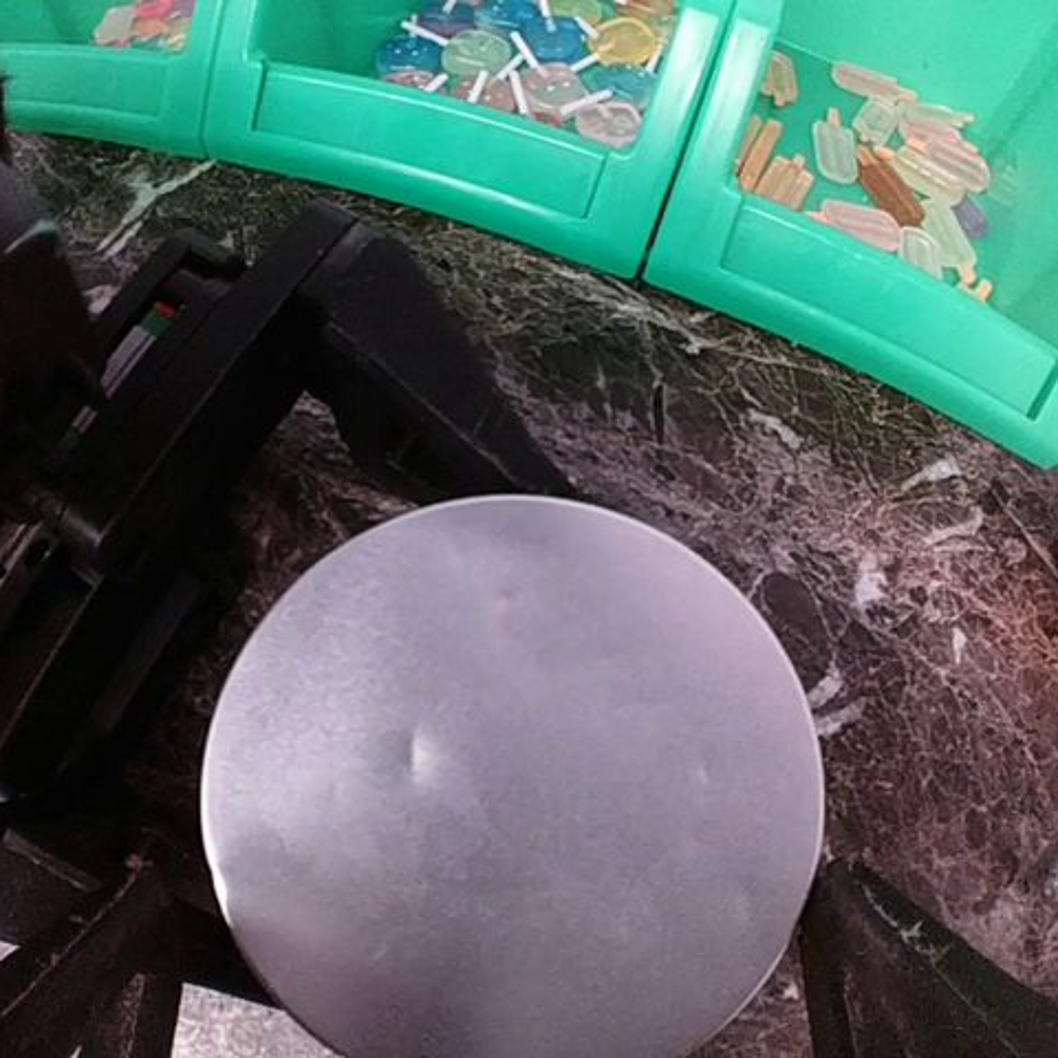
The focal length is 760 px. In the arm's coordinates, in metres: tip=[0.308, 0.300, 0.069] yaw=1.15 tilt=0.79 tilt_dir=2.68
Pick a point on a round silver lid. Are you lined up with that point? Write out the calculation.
Round silver lid: pixel (512, 799)
Going straight down, the gripper lands at: (491, 914)
Offset right in the picture: about 0.002 m
Offset up in the picture: about 0.016 m
Picture right, in the arm's axes = (cos(yaw), sin(yaw)) = (cos(1.15), sin(1.15)) = (0.408, 0.913)
Picture up, in the arm's axes = (-sin(yaw), cos(yaw)) = (-0.913, 0.408)
Move = offset right * picture right + offset up * picture up = 0.002 * (0.408, 0.913) + 0.016 * (-0.913, 0.408) = (-0.014, 0.008) m
Goal = tip + move = (0.308, 0.300) + (-0.014, 0.008) = (0.294, 0.308) m
Length of the move = sqrt((-0.014)^2 + 0.008^2) = 0.016 m
Lined up (within 0.02 m)? 0.016 < 0.02, so yes
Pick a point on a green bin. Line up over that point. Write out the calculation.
Green bin: pixel (1021, 364)
Going straight down, the gripper lands at: (491, 914)
Offset right in the picture: about 0.131 m
Offset up in the picture: about 0.106 m
Picture right, in the arm's axes = (cos(yaw), sin(yaw)) = (cos(1.15), sin(1.15)) = (0.408, 0.913)
Picture up, in the arm's axes = (-sin(yaw), cos(yaw)) = (-0.913, 0.408)
Move = offset right * picture right + offset up * picture up = 0.131 * (0.408, 0.913) + 0.106 * (-0.913, 0.408) = (-0.043, 0.163) m
Goal = tip + move = (0.308, 0.300) + (-0.043, 0.163) = (0.265, 0.463) m
Length of the move = sqrt((-0.043)^2 + 0.163^2) = 0.169 m
Lined up before moving (within 0.02 m)? 0.169 >= 0.02, so no
